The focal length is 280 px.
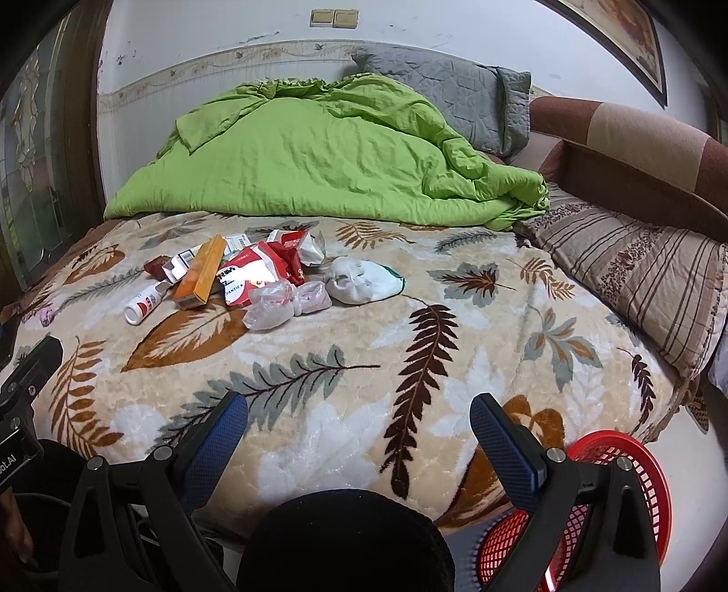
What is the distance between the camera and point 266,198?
57.9 cm

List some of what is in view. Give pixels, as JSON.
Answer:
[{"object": "red basket", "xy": [637, 478]}]

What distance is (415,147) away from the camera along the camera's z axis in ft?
2.20

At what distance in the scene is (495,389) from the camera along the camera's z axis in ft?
0.80

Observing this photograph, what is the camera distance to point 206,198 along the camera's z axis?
1.866 feet

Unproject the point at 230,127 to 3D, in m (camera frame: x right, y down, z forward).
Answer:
(-0.356, -0.517, 0.585)

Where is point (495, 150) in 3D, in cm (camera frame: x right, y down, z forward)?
(49.5, -59.8, 79.7)

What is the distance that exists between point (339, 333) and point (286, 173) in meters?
0.51

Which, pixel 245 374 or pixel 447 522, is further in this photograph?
pixel 245 374

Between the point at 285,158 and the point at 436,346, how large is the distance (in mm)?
606

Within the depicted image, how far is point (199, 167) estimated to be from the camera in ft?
1.85

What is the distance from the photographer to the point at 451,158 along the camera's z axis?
65.7 centimetres

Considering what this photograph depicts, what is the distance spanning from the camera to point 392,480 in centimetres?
18.6

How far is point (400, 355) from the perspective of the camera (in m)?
0.27

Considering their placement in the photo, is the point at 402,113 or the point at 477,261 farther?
the point at 402,113

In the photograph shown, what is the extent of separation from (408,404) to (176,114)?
1.25 m

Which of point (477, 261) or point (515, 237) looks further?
point (515, 237)

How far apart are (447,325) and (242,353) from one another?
8.98 inches
